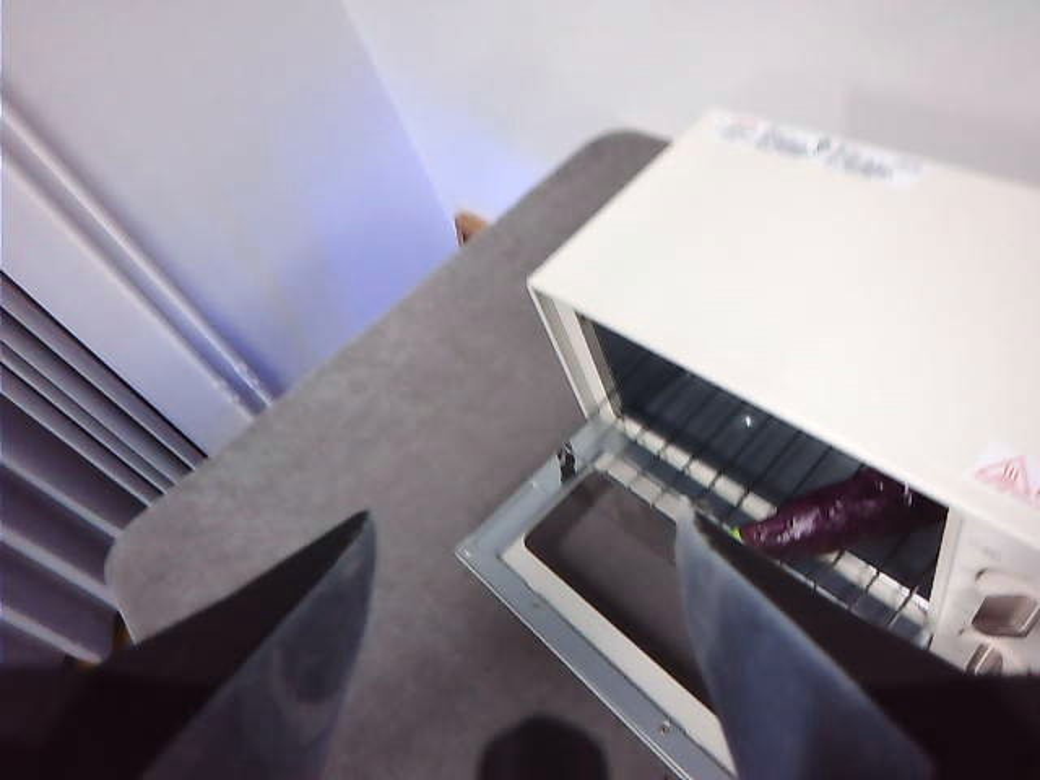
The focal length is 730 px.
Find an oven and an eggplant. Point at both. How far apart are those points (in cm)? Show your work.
Oven: pixel (800, 307), depth ≈ 41.1 cm
Eggplant: pixel (836, 515), depth ≈ 42.2 cm
Difference in the image plane ≈ 12.1 cm
Depth difference = 42.2 − 41.1 = 1.1 cm
Distance = √(difference in the image plane² + depth difference²) = √(12.1² + 1.1²) = 12.1 cm
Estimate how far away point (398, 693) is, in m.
0.56
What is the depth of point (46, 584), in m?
1.45
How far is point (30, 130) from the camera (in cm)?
103.7
